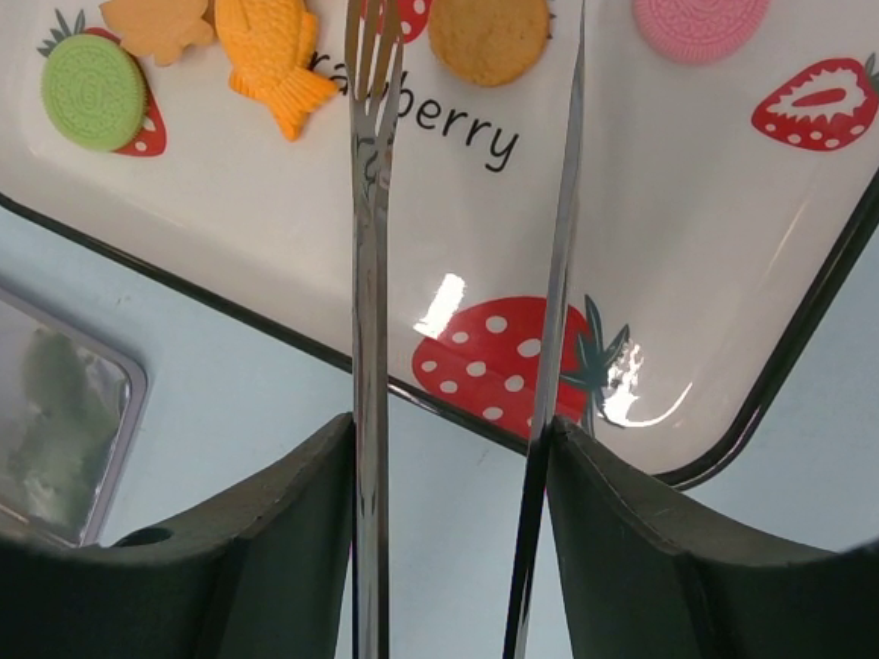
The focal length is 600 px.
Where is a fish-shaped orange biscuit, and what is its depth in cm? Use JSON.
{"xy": [270, 52], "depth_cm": 21.8}
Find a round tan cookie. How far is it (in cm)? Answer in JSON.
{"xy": [489, 34], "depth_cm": 21.4}
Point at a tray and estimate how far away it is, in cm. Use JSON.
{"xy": [693, 264], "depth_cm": 22.1}
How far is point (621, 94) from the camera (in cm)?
21.5
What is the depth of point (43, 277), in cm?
27.3
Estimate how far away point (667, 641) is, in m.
0.064
